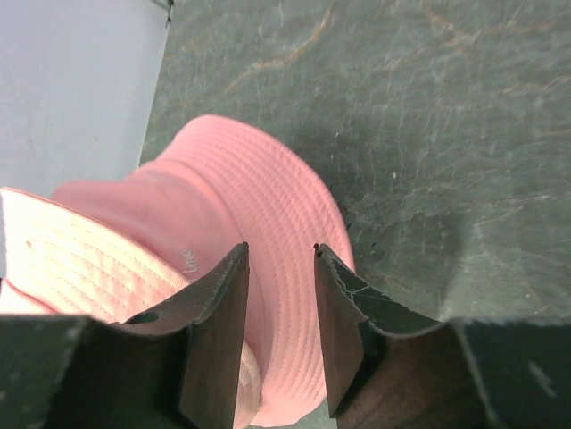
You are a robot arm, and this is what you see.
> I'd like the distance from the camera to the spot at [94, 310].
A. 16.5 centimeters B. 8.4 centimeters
A
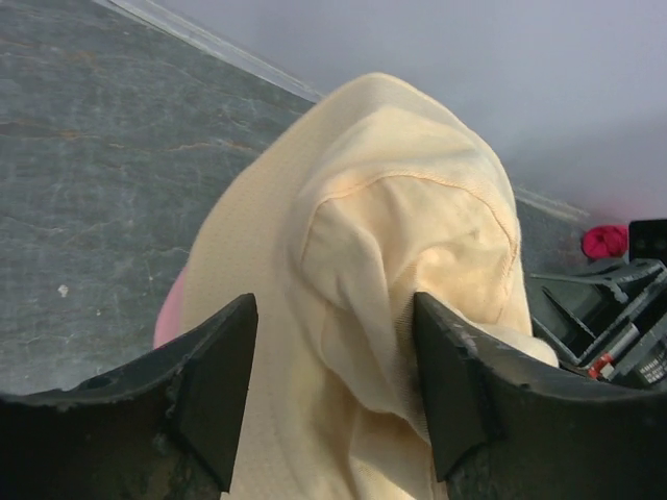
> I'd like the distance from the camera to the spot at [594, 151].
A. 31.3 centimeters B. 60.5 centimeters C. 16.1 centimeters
B
